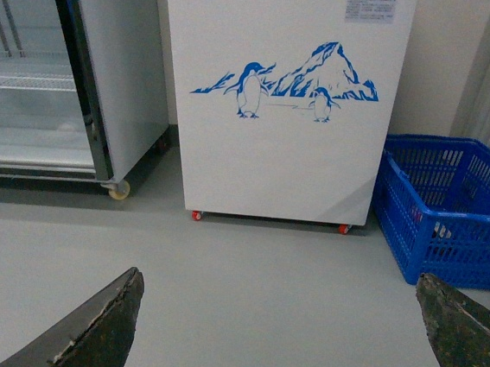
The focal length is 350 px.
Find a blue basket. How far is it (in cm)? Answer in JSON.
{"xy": [449, 199], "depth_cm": 104.6}
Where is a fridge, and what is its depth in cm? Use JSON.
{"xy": [286, 82], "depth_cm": 75.5}
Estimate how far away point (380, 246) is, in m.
0.930
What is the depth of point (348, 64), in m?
0.718
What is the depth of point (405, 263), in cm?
80.4
